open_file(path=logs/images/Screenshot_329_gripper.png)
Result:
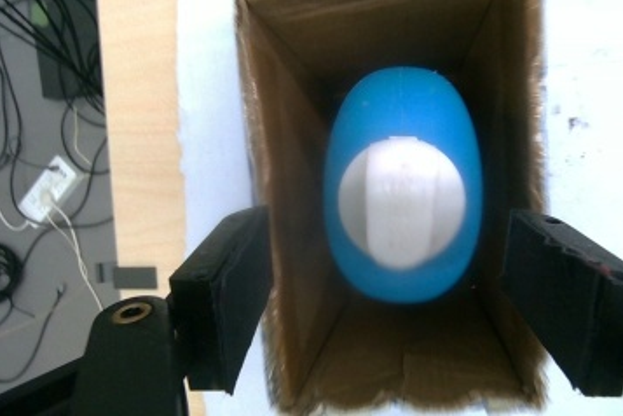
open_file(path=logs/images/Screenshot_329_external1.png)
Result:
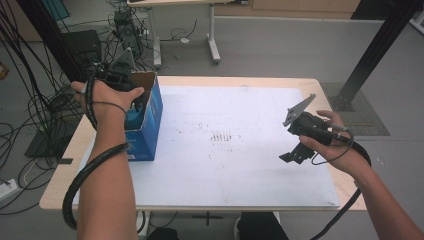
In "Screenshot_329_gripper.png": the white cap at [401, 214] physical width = 3.4 cm
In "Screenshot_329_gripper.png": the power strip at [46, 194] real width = 10.7 cm
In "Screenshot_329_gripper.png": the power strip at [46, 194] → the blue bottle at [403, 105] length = 138.0 cm
